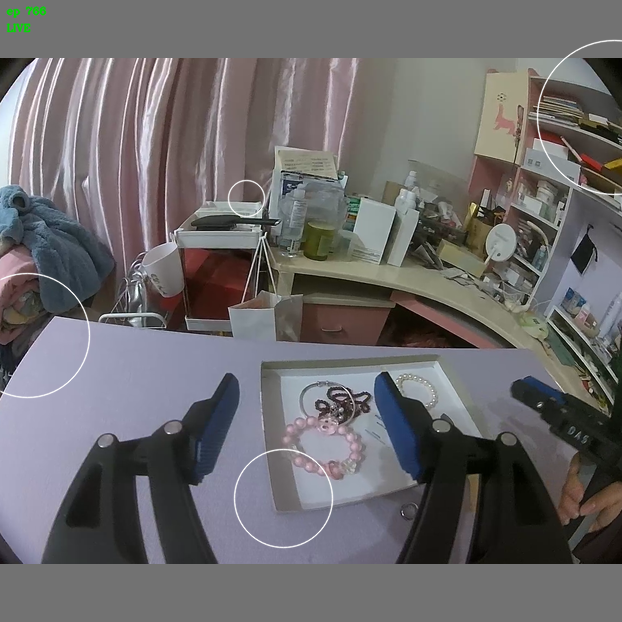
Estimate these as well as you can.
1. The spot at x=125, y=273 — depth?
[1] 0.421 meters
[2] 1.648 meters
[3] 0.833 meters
3
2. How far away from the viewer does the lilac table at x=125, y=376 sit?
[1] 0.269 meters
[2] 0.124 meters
1
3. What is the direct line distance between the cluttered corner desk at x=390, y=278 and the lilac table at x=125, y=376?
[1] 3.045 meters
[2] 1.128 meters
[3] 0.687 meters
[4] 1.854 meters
3
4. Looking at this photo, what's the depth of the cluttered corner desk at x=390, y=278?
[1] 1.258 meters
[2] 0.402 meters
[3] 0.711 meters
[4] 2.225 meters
3
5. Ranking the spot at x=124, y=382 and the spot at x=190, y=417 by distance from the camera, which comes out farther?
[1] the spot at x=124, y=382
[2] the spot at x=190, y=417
1
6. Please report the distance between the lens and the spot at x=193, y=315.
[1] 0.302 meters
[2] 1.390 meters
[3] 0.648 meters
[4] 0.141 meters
3
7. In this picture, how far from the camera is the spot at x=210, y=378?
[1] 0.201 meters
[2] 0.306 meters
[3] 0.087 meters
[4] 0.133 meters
2
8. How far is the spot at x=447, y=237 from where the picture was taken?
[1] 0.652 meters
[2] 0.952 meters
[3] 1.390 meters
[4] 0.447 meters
2
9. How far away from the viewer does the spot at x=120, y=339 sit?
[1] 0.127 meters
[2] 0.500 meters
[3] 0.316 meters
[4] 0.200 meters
3
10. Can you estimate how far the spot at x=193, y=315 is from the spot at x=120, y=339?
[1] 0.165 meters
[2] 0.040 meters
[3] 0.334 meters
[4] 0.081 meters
3
